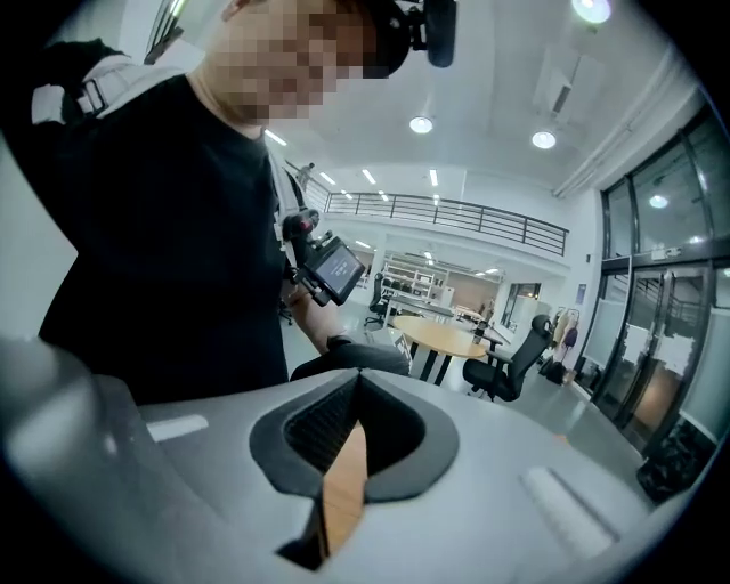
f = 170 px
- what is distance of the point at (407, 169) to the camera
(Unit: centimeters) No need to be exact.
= 399
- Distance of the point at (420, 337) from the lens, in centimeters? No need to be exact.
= 140
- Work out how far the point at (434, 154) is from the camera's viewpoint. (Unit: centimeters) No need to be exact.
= 331
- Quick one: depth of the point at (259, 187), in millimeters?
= 186
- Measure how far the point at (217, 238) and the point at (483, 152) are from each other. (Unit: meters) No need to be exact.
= 4.82
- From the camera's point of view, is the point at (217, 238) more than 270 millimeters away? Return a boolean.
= false
